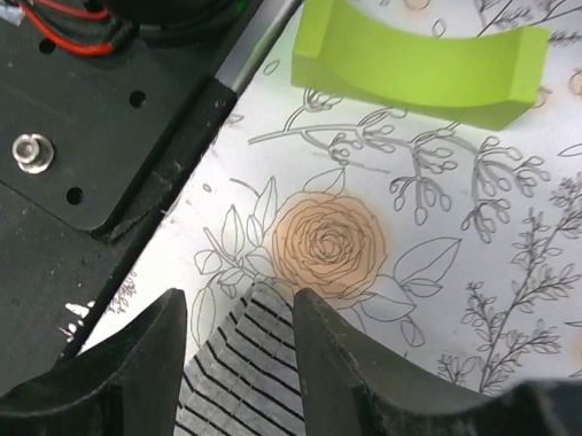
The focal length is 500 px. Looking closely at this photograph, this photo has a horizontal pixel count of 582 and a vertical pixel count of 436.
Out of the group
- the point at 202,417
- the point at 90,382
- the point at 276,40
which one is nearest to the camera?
the point at 90,382

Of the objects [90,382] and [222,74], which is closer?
[90,382]

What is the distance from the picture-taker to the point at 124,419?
7.1cm

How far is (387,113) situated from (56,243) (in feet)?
0.417

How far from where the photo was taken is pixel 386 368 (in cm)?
8.7

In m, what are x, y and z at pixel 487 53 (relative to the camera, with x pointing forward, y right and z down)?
(0.167, 0.062, -0.053)

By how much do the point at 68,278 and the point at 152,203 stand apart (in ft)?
0.132

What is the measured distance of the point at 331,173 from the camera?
0.178 metres

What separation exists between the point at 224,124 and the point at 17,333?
0.344ft

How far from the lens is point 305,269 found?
0.173 metres

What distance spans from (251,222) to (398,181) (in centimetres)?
5.3

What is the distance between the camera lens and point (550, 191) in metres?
0.179

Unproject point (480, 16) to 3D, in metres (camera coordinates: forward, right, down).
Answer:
(0.188, 0.067, -0.072)

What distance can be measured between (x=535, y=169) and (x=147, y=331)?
144mm

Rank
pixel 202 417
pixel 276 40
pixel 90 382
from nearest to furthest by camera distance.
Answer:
pixel 90 382 → pixel 202 417 → pixel 276 40

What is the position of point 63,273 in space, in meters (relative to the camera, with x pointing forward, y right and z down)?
(0.169, -0.081, 0.020)

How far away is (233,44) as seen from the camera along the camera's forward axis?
182 millimetres

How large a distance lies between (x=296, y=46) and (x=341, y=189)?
50mm

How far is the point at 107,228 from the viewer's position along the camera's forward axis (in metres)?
0.169

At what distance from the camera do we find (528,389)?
1.36 inches

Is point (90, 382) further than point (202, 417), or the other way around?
point (202, 417)

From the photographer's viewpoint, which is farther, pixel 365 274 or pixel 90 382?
pixel 365 274

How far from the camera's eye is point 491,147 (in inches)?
7.11
